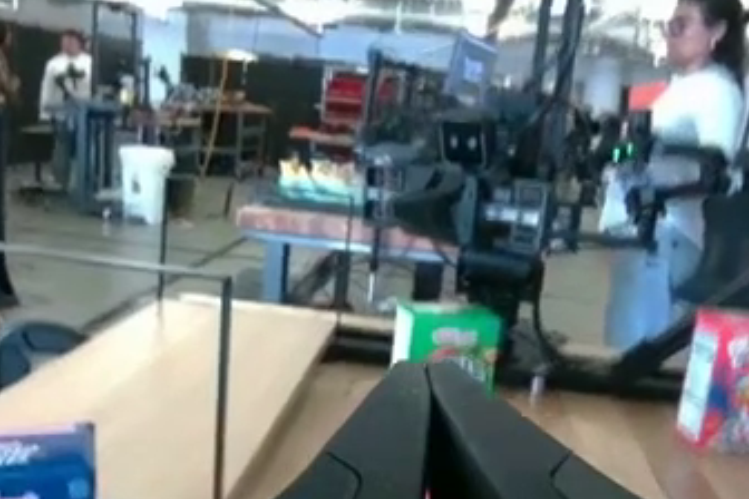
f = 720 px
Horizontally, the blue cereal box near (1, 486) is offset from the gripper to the left.
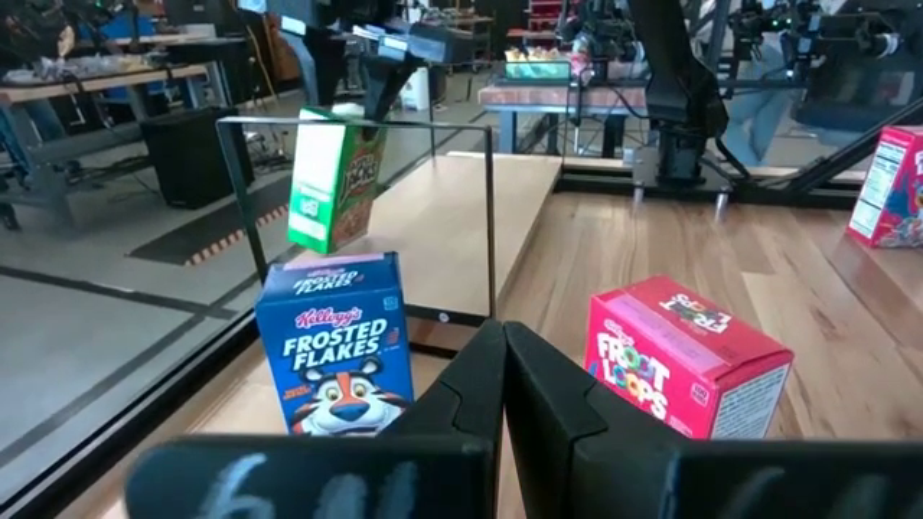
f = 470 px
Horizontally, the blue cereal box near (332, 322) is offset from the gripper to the left.
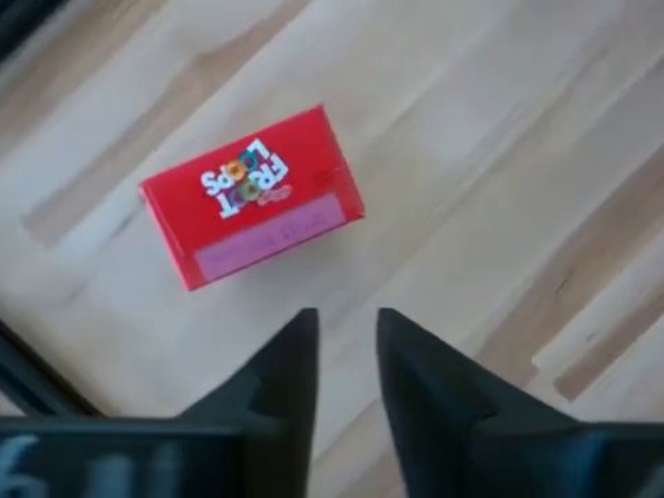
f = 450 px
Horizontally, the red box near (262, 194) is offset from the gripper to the left.
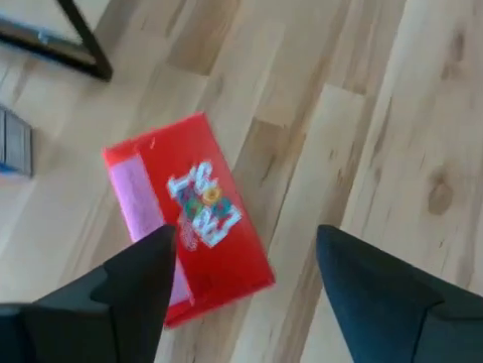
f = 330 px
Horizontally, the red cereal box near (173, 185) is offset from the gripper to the left.
